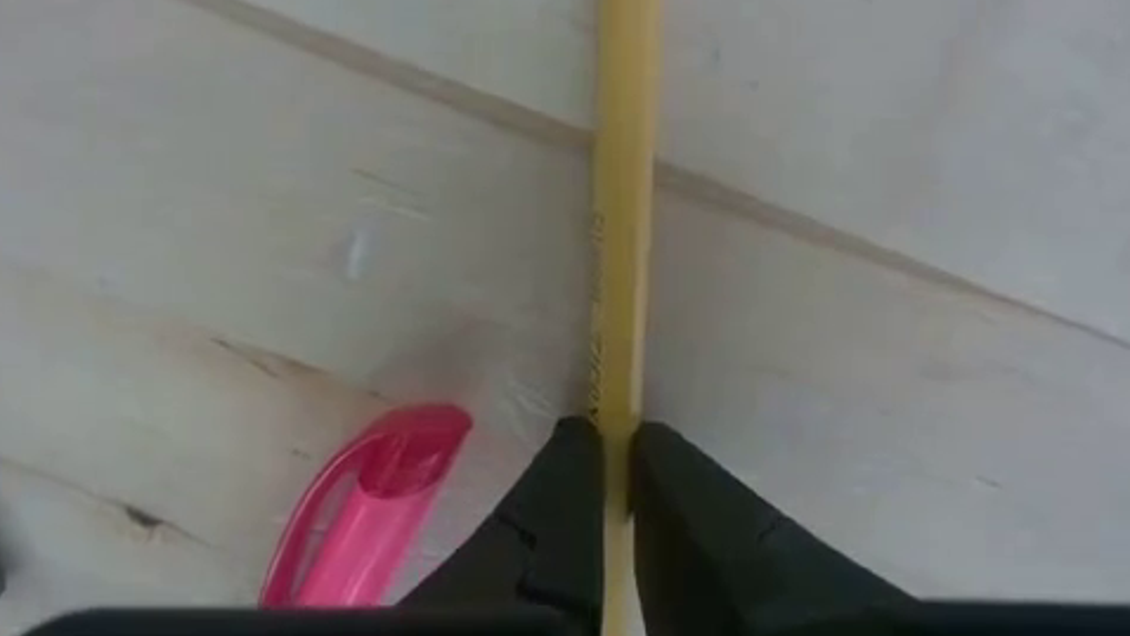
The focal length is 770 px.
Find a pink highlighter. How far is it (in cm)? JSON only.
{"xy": [403, 452], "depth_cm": 10.1}
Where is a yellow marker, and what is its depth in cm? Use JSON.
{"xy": [630, 15], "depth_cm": 8.9}
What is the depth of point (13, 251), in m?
0.10
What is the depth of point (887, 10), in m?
0.09
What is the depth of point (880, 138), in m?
0.09
